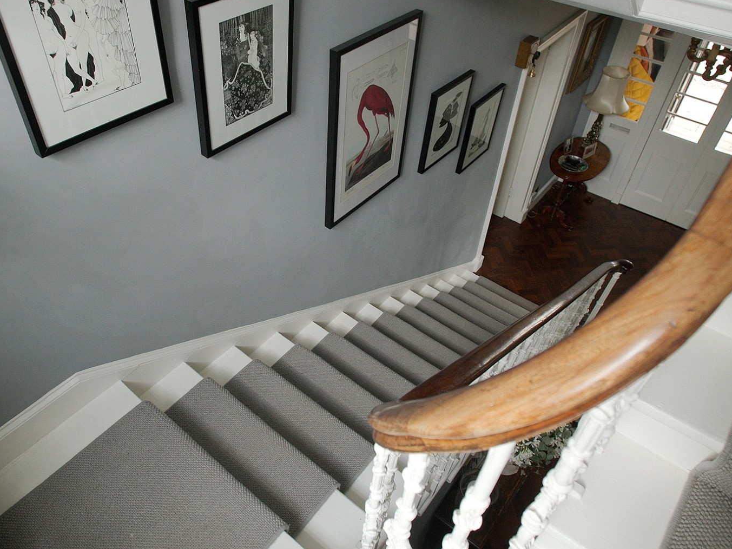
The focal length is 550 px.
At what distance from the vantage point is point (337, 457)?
6.98 feet

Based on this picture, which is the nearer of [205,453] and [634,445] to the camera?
[634,445]

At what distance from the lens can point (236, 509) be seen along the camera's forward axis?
1777 millimetres

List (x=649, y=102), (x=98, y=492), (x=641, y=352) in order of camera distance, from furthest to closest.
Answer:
(x=649, y=102) → (x=98, y=492) → (x=641, y=352)

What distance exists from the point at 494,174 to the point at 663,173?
2.55 m

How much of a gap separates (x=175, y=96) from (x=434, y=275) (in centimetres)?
338

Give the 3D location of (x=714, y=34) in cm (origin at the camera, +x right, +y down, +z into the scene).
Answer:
(138, -95, 225)

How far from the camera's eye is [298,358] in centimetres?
275

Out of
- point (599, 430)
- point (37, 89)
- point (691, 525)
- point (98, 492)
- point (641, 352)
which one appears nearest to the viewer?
point (641, 352)

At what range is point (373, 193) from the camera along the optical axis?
3.21 meters

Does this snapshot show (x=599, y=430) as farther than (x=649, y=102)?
No

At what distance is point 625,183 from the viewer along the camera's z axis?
675 centimetres

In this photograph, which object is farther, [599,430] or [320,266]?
[320,266]

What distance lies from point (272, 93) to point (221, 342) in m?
1.19

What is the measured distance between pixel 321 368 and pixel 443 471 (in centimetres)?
96

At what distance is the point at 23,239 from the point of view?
5.18 ft

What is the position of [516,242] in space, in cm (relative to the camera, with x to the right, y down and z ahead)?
(169, -37, 630)

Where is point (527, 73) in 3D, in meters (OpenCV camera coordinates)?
(1.26, -1.57, 4.35)

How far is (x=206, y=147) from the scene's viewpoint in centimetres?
195

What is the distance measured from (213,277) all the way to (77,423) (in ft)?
2.56

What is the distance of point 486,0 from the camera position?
3287 millimetres

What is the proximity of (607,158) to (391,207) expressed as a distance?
4.02 metres

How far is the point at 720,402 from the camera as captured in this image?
118cm
